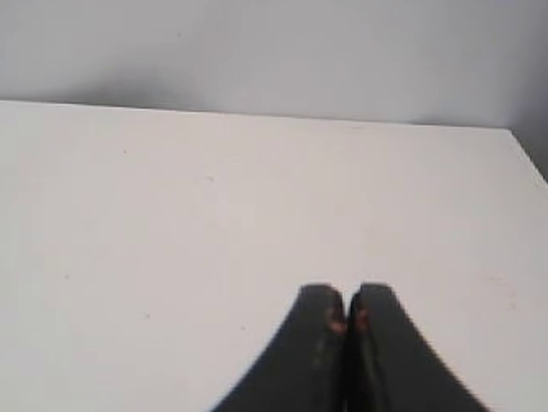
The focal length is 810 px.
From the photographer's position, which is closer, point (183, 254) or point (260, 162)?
point (183, 254)

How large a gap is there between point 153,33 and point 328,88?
162 mm

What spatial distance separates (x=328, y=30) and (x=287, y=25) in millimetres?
37

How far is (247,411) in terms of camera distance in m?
0.082

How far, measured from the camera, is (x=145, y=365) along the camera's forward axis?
43.3 cm

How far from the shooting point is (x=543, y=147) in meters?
0.759

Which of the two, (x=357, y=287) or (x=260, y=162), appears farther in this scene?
(x=260, y=162)

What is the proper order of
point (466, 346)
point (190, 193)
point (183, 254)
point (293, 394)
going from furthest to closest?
1. point (190, 193)
2. point (183, 254)
3. point (466, 346)
4. point (293, 394)

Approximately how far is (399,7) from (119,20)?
0.795 feet

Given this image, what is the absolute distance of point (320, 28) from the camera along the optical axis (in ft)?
2.318

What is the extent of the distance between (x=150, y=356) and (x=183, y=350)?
18 mm

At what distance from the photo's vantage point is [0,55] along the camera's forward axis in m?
0.709

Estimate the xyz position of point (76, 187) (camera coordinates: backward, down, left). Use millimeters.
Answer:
(-595, -14, 141)

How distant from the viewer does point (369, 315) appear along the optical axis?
0.104 metres

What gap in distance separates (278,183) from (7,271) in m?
0.211

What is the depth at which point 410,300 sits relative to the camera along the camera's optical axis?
1.637ft

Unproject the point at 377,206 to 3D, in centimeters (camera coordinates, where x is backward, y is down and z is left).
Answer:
(-60.1, 0.1, -7.7)

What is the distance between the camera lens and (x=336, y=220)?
0.579 metres

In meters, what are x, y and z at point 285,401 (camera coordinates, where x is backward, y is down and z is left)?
(-0.083, 0.020, -0.001)

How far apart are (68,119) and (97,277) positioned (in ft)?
0.787

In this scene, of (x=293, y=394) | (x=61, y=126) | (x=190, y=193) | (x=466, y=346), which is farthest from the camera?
(x=61, y=126)

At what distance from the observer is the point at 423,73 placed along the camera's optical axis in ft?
2.386

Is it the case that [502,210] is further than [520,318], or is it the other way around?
[502,210]
